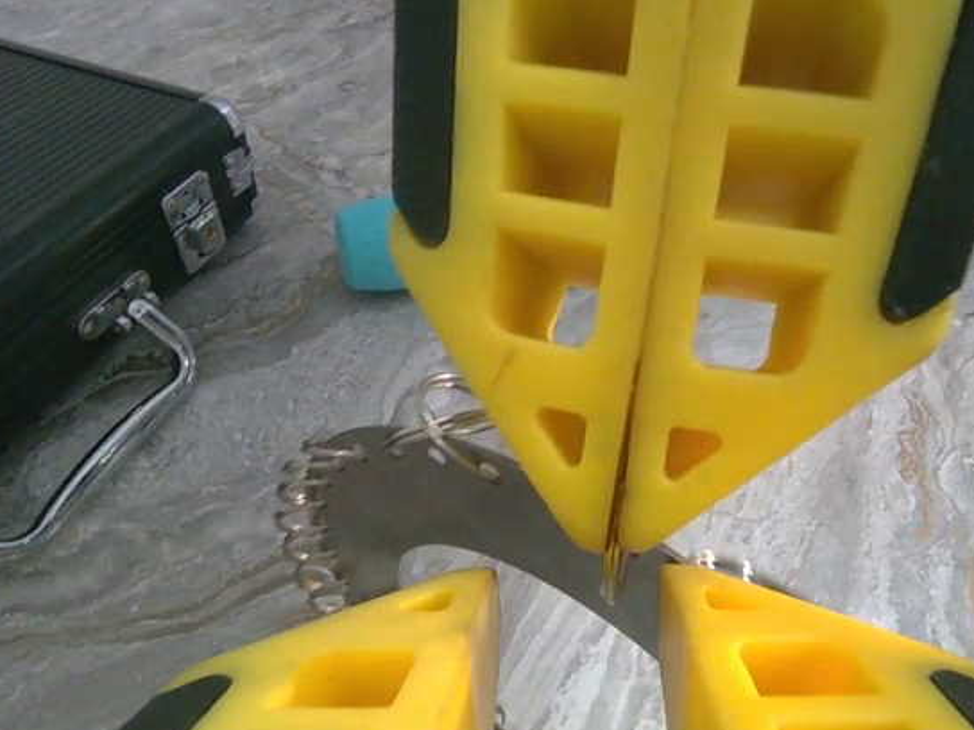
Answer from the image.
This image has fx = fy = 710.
How far does the hand need to go straight ahead to be even with the metal handle at pixel (133, 430) in millimetres? Roughly is fine. Approx. 149 mm.
In the left-right direction, how far is the metal handle at pixel (133, 430) from the fingers in millimetres? Roughly is fine. Roughly 164 mm left.
